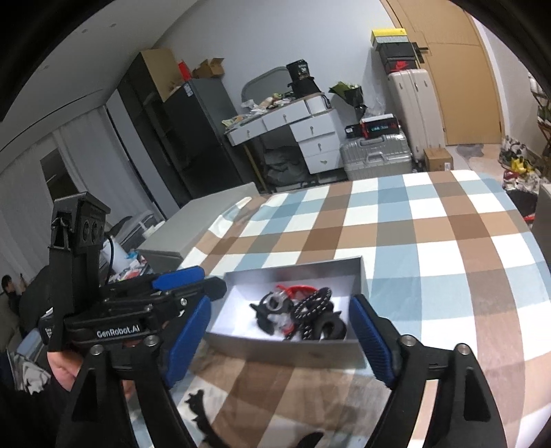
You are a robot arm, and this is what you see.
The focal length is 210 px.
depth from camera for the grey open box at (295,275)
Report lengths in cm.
It's about 24.8 centimeters away.

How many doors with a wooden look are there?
There is one.

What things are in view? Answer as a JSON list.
["robot gripper", "checked tablecloth", "open box", "dark and red items in the box", "white drawers", "mirror", "suitcase", "silver hard case", "cardboard boxes", "door", "shoes", "curtains", "dark wardrobe or fridge", "hand"]

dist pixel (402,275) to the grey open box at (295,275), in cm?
It's about 13.7 centimeters.

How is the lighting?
The room is brightly and fairly evenly lit.

